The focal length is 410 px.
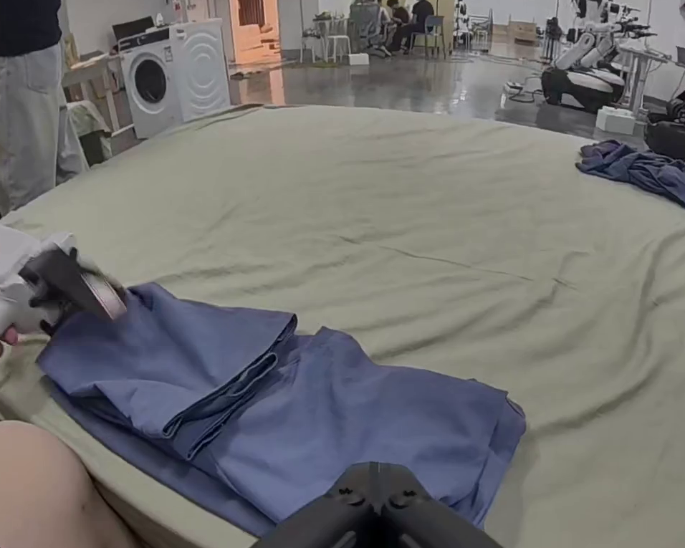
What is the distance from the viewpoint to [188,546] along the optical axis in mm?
233

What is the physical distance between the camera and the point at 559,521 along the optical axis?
0.214 metres

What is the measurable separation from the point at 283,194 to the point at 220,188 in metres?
0.134

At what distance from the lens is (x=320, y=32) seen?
634.3cm

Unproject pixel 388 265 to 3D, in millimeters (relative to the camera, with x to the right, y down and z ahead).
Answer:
(53, -10, 472)

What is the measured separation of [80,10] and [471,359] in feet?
26.484

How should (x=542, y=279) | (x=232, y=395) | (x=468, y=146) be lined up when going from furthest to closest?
1. (x=468, y=146)
2. (x=542, y=279)
3. (x=232, y=395)

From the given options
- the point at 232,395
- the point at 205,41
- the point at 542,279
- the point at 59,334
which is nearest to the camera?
the point at 232,395

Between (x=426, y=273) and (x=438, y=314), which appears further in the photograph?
(x=426, y=273)

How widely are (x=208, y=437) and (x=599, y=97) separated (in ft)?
14.111

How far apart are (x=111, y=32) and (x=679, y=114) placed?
811.8 cm

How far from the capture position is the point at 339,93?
3.965m

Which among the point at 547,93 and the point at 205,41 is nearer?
the point at 205,41

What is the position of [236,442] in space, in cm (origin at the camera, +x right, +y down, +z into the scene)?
(-7.7, 11.7, 26.6)

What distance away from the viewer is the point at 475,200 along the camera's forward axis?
0.610 m

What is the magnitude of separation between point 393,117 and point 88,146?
1.486 metres

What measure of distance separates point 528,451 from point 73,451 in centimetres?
36.9

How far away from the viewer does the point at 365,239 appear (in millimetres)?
523

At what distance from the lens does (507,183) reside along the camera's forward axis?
67.0 centimetres

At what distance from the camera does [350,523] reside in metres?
0.079

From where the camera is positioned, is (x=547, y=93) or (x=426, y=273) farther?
(x=547, y=93)

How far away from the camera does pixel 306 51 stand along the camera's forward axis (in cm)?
652.6

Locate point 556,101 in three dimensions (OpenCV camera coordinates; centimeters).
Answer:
(208.6, -176.5, 347.8)
